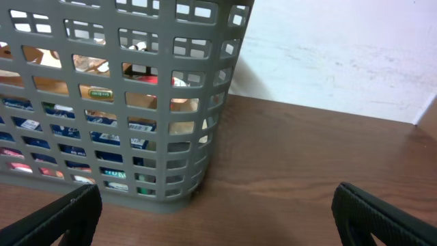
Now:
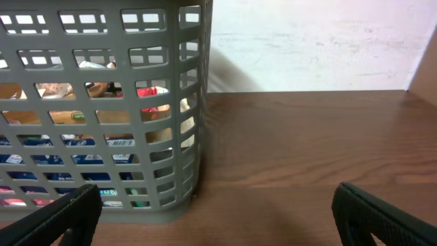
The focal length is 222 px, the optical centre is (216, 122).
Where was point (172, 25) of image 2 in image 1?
[221, 21]
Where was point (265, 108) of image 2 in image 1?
[274, 118]
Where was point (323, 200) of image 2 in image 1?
[322, 218]
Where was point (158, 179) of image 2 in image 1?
[170, 170]
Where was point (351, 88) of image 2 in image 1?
[361, 113]
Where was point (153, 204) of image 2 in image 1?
[158, 194]
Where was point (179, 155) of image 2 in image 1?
[195, 150]
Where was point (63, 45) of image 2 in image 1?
[112, 22]
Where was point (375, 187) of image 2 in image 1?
hidden
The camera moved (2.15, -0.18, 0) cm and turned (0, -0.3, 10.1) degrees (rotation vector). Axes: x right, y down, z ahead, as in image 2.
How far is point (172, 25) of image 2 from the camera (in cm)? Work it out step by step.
Match in image 1: (221, 21)
Lens distortion: small
Without the rotation = (221, 21) rotated by (0, 0.3, -10.1) degrees = (204, 22)
Shift in x = 204 - 172 = 32 px
Pixels from centre = 204 - 216 = -12 px
Depth = (focal length × move right - pixels from centre × move ahead) / shift = (222 × 2.15 - (-12) × 0) / 32 = (477.3 - 0) / 32 = 477.3 / 32 = 14.9 cm
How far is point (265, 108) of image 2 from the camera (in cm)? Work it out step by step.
Match in image 1: (274, 118)
Lens distortion: small
Without the rotation = (274, 118) rotated by (0, 0.3, -10.1) degrees = (274, 108)
Shift in x = 274 - 265 = 9 px, too small to triangulate
Estimated depth ≈ 53.7 cm
